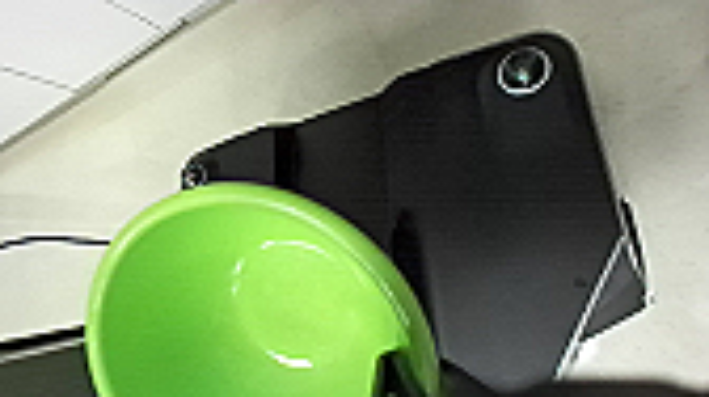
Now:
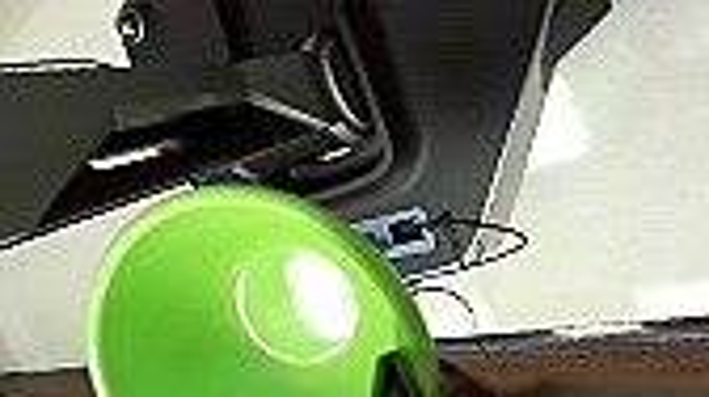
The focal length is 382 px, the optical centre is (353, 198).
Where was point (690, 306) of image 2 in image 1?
out of view
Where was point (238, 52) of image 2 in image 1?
hidden
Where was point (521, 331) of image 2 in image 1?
out of view
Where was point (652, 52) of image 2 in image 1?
[681, 331]
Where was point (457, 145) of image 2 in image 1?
out of view
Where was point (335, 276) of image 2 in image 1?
out of view
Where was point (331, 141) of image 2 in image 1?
hidden
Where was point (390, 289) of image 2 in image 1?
moved
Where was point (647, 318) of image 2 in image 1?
out of view
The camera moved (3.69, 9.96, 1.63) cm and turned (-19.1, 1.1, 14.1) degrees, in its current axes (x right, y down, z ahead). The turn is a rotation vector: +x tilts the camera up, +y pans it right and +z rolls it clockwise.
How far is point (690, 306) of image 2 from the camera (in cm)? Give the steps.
In image 1: out of view, so can't triangulate
Depth by eye: about 64.8 cm
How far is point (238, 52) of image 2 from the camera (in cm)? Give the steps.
In image 1: hidden, so can't triangulate
Depth by eye: about 54.6 cm
